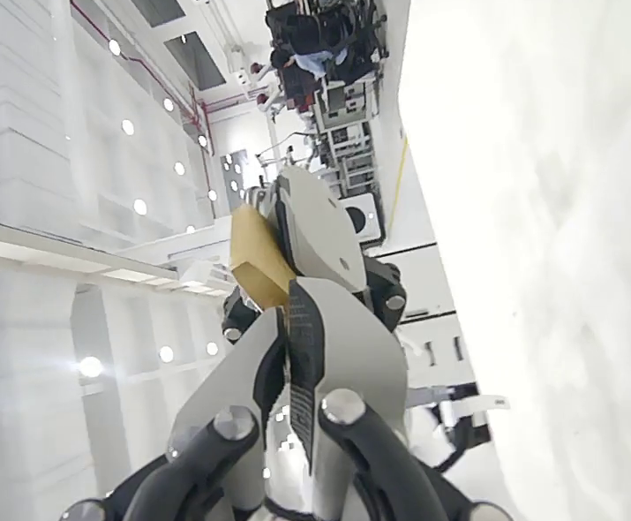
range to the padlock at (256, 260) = 145 mm.
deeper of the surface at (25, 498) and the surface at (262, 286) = The surface at (25, 498).
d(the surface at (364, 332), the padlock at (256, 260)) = 59 mm.
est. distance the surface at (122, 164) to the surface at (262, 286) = 5501 mm.
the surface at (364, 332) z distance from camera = 98 mm.
